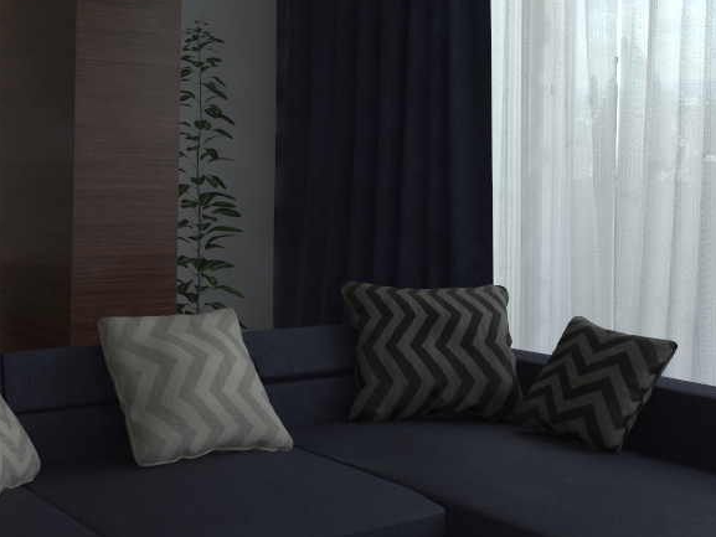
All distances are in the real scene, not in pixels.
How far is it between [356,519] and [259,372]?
3.05 feet

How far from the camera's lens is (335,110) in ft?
17.8

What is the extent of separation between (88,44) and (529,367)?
201 centimetres

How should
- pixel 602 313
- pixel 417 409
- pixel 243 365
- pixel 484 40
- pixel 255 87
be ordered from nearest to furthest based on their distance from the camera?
pixel 243 365, pixel 417 409, pixel 602 313, pixel 484 40, pixel 255 87

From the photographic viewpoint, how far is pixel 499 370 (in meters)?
3.65

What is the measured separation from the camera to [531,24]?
4482mm

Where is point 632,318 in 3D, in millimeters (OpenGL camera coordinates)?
(1030, -181, -4232)

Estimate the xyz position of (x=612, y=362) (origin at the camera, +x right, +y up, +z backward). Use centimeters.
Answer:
(75, -28, -335)

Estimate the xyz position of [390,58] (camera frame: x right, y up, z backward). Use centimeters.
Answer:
(15, 98, -506)

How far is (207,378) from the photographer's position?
3.10 metres

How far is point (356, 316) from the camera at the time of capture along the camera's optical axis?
3.74 meters

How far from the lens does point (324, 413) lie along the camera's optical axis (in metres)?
3.63

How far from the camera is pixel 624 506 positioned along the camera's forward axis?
8.99 ft

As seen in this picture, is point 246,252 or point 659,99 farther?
point 246,252

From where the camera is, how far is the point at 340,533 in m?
2.58

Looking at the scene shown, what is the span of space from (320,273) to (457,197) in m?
1.10

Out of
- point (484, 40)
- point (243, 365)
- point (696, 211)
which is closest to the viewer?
point (243, 365)

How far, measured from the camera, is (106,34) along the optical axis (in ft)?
13.5

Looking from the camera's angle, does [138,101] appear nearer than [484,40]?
Yes

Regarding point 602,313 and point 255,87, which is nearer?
point 602,313

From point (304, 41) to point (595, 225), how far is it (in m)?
2.06

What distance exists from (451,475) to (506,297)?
3.44ft

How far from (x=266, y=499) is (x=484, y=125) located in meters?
2.38
